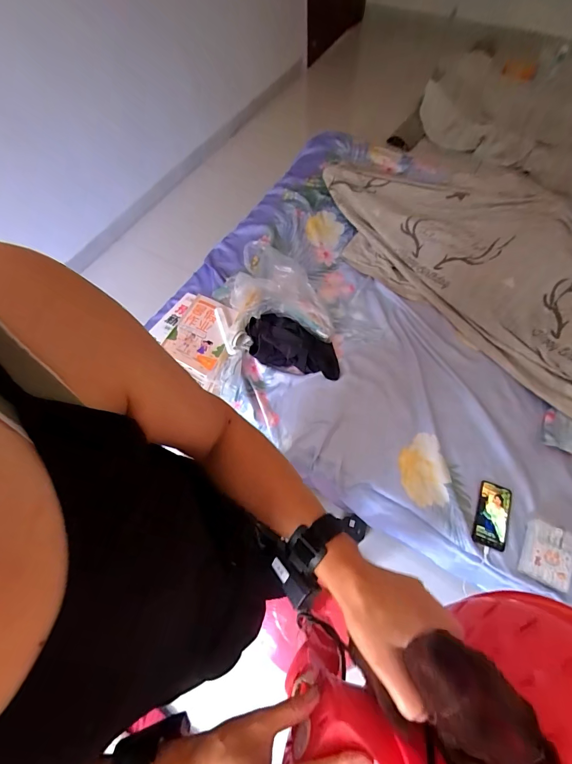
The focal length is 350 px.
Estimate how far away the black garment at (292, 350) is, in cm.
124.7
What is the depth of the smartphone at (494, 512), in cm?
96.4
